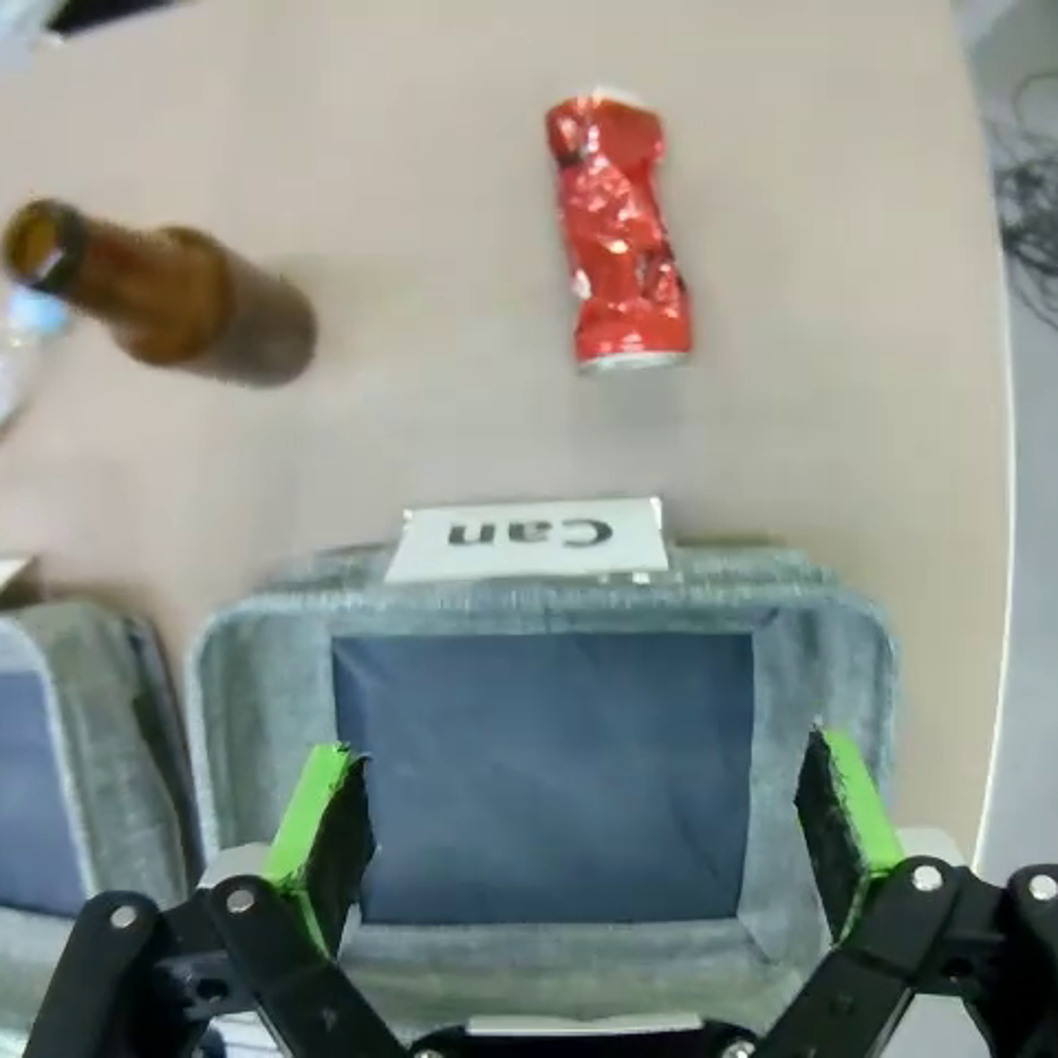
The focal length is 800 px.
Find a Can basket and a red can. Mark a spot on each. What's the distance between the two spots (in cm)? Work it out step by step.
Can basket: pixel (794, 673), depth ≈ 36.0 cm
Red can: pixel (618, 232), depth ≈ 32.5 cm
Offset in the image plane ≈ 21.1 cm
Depth offset = 36.0 − 32.5 = 3.5 cm
Total distance = √(offset in the image plane² + depth offset²) = √(21.1² + 3.5²) = 21.4 cm
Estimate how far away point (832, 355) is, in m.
0.367
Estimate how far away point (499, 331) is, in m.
0.367
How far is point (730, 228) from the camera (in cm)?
36.2
